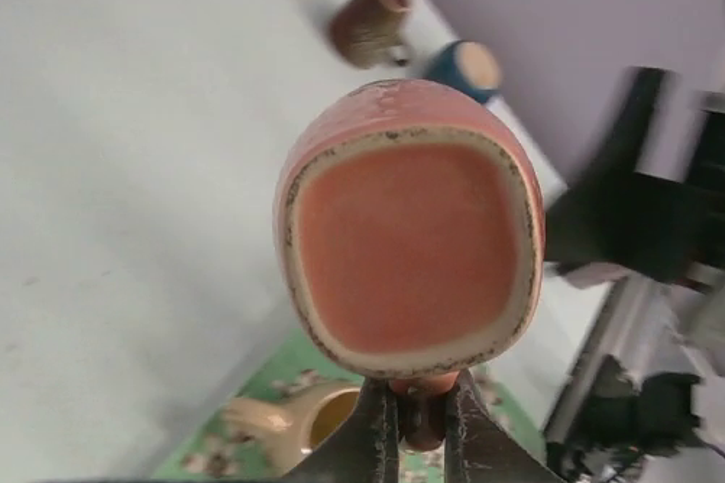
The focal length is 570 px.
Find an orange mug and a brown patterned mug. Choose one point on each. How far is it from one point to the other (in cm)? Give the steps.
Orange mug: pixel (410, 217), depth ≈ 9.0 cm
Brown patterned mug: pixel (365, 29), depth ≈ 58.4 cm
Gap in the image plane ≈ 28.4 cm
Depth gap = 58.4 - 9.0 = 49.4 cm
Straight-line distance = √(gap in the image plane² + depth gap²) = √(28.4² + 49.4²) = 57.0 cm
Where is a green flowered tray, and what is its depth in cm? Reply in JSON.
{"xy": [217, 453], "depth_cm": 43.4}
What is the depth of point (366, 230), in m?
0.091
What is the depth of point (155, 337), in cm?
43.1
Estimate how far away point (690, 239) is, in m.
0.273
